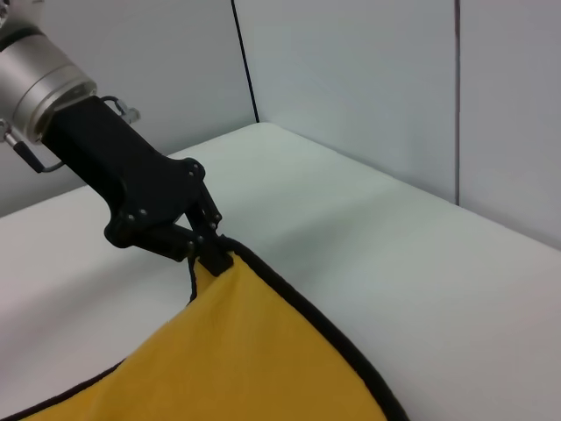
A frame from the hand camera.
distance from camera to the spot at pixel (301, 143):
755mm
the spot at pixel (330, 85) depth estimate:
654mm
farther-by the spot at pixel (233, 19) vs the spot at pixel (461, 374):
429mm
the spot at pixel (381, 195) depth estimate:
589mm
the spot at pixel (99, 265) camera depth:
540mm
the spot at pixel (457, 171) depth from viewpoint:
534mm
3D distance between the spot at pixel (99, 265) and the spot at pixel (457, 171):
372mm
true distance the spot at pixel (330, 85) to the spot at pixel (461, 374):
403mm
